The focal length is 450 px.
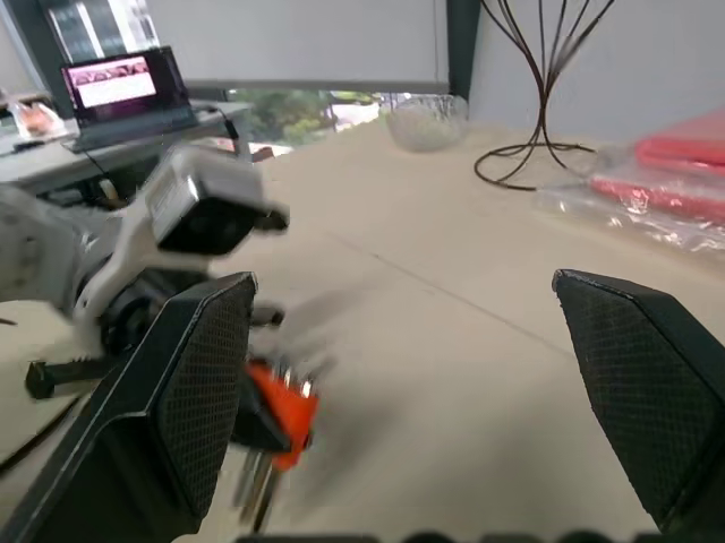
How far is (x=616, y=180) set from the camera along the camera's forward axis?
1.328 ft

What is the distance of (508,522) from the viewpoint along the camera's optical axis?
0.198m

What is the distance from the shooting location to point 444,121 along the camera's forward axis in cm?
68.3

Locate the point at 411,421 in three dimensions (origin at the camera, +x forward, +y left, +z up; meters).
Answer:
(0.261, -0.031, -0.088)

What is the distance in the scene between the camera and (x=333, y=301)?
38.2cm

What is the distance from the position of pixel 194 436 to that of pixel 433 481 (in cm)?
18.8

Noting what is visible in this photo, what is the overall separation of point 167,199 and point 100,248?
73 millimetres

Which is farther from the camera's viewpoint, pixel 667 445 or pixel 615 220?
pixel 615 220

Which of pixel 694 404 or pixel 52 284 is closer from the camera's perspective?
pixel 694 404

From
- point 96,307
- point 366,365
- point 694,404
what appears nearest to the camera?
point 694,404

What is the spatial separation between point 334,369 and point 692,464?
25.9 cm

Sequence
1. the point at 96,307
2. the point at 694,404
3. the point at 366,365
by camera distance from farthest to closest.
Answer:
the point at 366,365
the point at 96,307
the point at 694,404

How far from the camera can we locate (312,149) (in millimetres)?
829

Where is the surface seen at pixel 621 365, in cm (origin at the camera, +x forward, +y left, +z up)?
(7.8, -4.6, -1.7)

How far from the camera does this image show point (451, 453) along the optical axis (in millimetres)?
238

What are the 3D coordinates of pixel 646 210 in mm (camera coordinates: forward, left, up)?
(379, -246, 51)

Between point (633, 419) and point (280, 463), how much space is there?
131 millimetres

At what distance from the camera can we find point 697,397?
6.1cm

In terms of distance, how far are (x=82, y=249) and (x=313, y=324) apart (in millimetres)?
173

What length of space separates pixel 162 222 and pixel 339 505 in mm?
160

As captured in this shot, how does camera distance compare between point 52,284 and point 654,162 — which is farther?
point 654,162

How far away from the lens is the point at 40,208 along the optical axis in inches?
9.12

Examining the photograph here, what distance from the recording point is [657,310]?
2.83 inches
